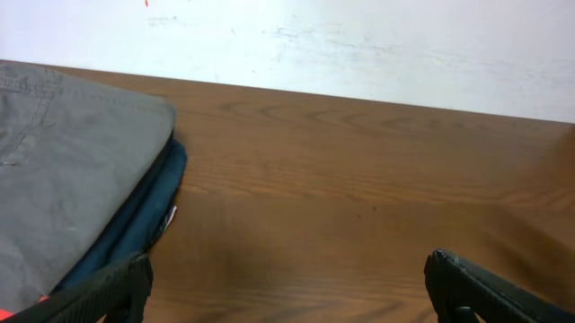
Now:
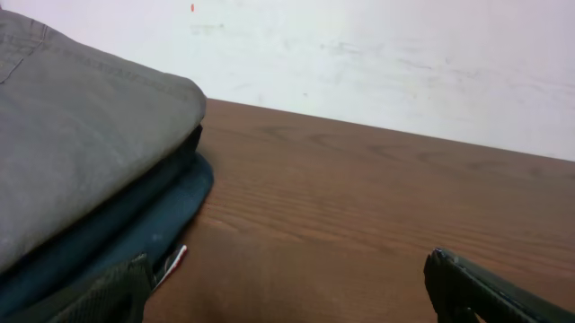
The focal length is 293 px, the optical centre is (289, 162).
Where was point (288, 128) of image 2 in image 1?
[241, 103]
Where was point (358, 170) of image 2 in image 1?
[296, 136]
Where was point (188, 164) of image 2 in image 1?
[169, 150]
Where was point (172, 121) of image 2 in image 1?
[156, 133]
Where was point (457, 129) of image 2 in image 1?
[378, 92]
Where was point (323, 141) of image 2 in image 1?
[270, 112]
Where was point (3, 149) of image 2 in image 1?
[77, 175]
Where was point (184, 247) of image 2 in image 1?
[175, 207]
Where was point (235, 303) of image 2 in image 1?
[212, 237]
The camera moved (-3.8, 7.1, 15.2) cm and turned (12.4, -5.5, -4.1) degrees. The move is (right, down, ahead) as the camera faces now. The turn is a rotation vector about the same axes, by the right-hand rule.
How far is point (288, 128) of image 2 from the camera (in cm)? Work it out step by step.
In image 1: (241, 103)
Lens distortion: small
Corrected for the turn = (241, 103) rotated by (-12.4, 5.5, 4.1) degrees = (272, 165)
Disparity in y = 165 - 128 = 37 px
Pixels from centre = 165 - 162 = 3 px
Depth = (focal length * move down - pixels from centre * move ahead) / disparity = (293 * 7.1 - 3 * 15.2) / 37 = (2080.3 - 45.6) / 37 = 2034.7 / 37 = 55.0 cm
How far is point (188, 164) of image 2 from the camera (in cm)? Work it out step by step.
In image 1: (169, 150)
Lens distortion: small
Corrected for the turn = (169, 150) rotated by (-12.4, 5.5, 4.1) degrees = (198, 206)
Disparity in y = 206 - 164 = 42 px
Pixels from centre = 206 - 162 = 44 px
Depth = (focal length * move down - pixels from centre * move ahead) / disparity = (293 * 7.1 - 44 * 15.2) / 42 = (2080.3 - 668.8) / 42 = 1411.5 / 42 = 33.6 cm
